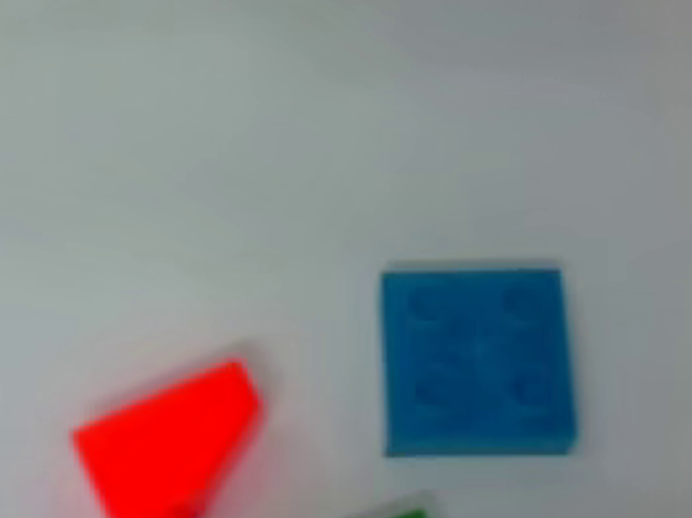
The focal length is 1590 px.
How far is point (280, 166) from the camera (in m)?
0.291
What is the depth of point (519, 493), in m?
0.265
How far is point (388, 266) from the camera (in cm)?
28.2
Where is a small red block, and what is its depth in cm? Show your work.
Position in the image: (153, 456)
Opposite edges: (100, 501), (246, 435)
Size in pixels = √((246 - 100)² + (501 - 435)²) = 160 px
True size ≈ 2.6 cm
Distance from the camera = focal length · true size / size in pixels = 1590 · 2.6 / 160 = 25.8 cm
